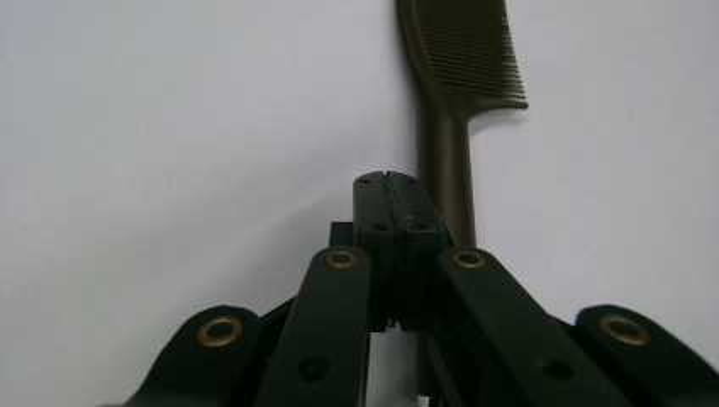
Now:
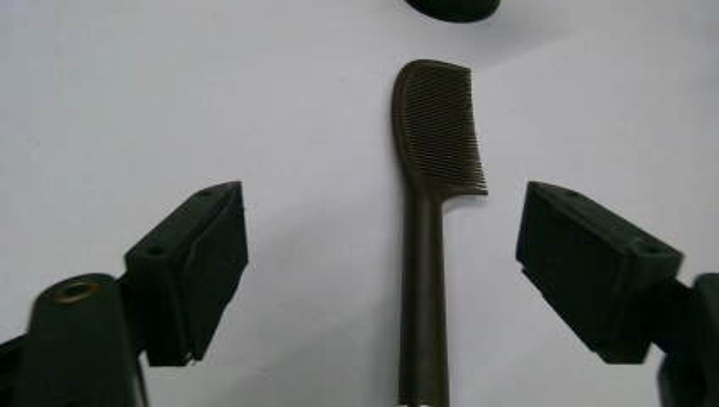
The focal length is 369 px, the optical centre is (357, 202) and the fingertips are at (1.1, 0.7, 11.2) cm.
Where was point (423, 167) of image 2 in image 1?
[440, 73]
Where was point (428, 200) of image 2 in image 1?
[449, 118]
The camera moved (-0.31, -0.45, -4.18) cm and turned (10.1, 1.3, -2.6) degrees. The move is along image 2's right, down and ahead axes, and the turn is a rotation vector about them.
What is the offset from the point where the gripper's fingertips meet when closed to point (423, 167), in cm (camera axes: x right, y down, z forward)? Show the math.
Same point in image 1: (440, 73)
Lens distortion: small
Corrected for the turn = (440, 73) rotated by (-10.1, -1.3, 2.6) degrees = (432, 146)
Shift in y = 146 - 167 = -21 px
Pixels from centre = 146 - 202 = -56 px
Depth = (focal length * move down - pixels from centre * move ahead) / shift = (369 * (-0.45) - (-56) * (-4.18)) / (-21) = (-166.05 - 234.08) / (-21) = -400.13 / (-21) = 19.1 cm
Right of the camera = (x - centre x) * depth / focal length = (423 - 357) * 19.1 / 369 = 3.4 cm
Down from the camera = (y - centre y) * depth / focal length = (167 - 202) * 19.1 / 369 = -1.8 cm
From the fingertips = (right, down, depth) - fingertips = (3.4, -1.8, 19.1) - (1.1, 0.7, 11.2) = (2.3, -2.5, 7.9) cm
Is that point where the fingertips would close? no
